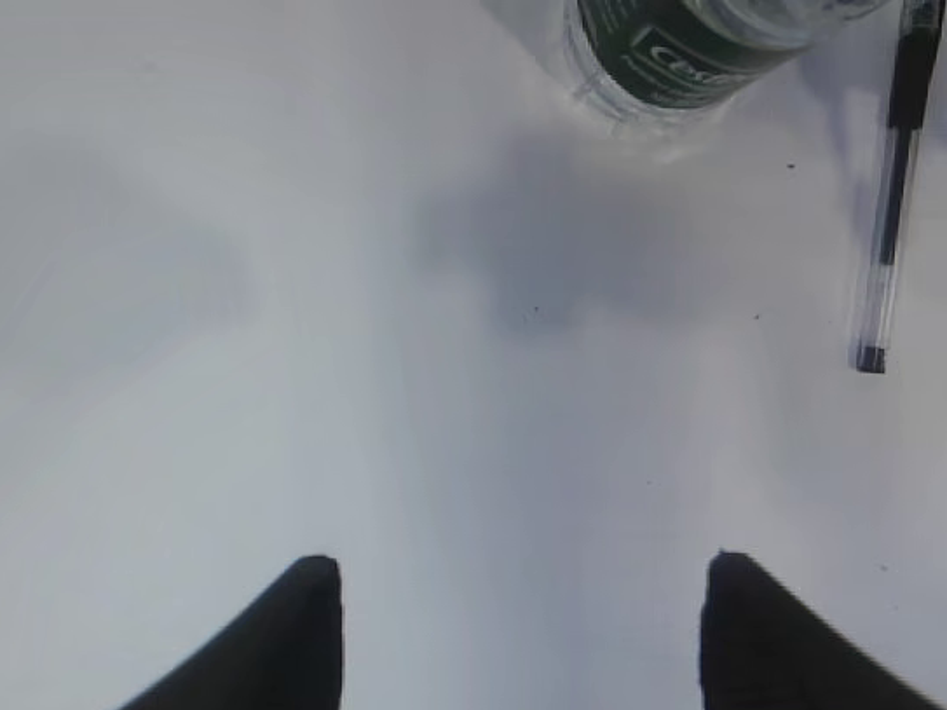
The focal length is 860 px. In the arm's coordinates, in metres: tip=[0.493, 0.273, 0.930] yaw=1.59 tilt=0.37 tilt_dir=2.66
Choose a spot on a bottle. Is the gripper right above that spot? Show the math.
Bottle: at (656, 65)
Where the gripper would land: (427, 468)
Error right in the picture ≈ 0.054 m
Error up in the picture ≈ 0.112 m
Picture right, in the arm's axes = (cos(yaw), sin(yaw)) = (cos(1.59), sin(1.59)) = (-0.019, 1.000)
Picture up, in the arm's axes = (-sin(yaw), cos(yaw)) = (-1.000, -0.019)
Move = error right * picture right + error up * picture up = 0.054 * (-0.019, 1.000) + 0.112 * (-1.000, -0.019) = (-0.113, 0.052) m
New position = tip + move = (0.493, 0.273) + (-0.113, 0.052) = (0.380, 0.325) m
Distance to move = sqrt((-0.113)^2 + 0.052^2) = 0.124 m
Lined up (within 0.02 m)? 0.124 >= 0.02, so no
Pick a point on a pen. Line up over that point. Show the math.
Pen: at (919, 34)
Where the gripper would land: (427, 468)
Error right in the picture ≈ 0.165 m
Error up in the picture ≈ 0.146 m
Picture right, in the arm's axes = (cos(yaw), sin(yaw)) = (cos(1.59), sin(1.59)) = (-0.019, 1.000)
Picture up, in the arm's axes = (-sin(yaw), cos(yaw)) = (-1.000, -0.019)
Move = error right * picture right + error up * picture up = 0.165 * (-0.019, 1.000) + 0.146 * (-1.000, -0.019) = (-0.149, 0.162) m
New position = tip + move = (0.493, 0.273) + (-0.149, 0.162) = (0.344, 0.435) m
Distance to move = sqrt((-0.149)^2 + 0.162^2) = 0.220 m
Lined up already (within 0.02 m)? 0.220 >= 0.02, so no
